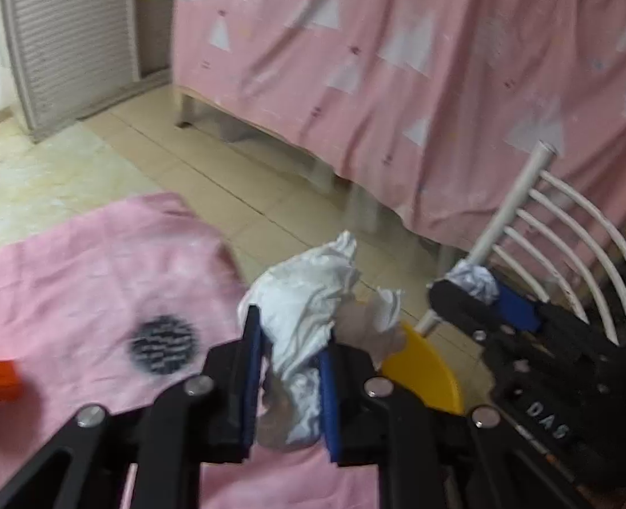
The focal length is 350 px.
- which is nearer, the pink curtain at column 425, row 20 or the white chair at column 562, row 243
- the white chair
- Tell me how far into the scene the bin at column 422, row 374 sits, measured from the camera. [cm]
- 41.9 cm
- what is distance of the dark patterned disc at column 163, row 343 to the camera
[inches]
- 9.4 in
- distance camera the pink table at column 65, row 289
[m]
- 0.242 m
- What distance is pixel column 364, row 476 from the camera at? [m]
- 0.204 m
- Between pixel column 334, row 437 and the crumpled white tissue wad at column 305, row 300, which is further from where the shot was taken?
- the crumpled white tissue wad at column 305, row 300
